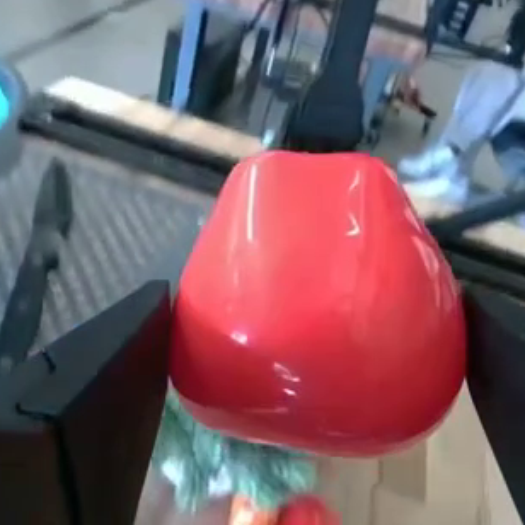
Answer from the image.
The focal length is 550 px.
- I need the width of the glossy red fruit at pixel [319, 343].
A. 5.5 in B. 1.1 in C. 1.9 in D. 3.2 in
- C
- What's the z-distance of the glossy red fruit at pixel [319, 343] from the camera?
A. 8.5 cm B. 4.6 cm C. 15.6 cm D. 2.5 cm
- A
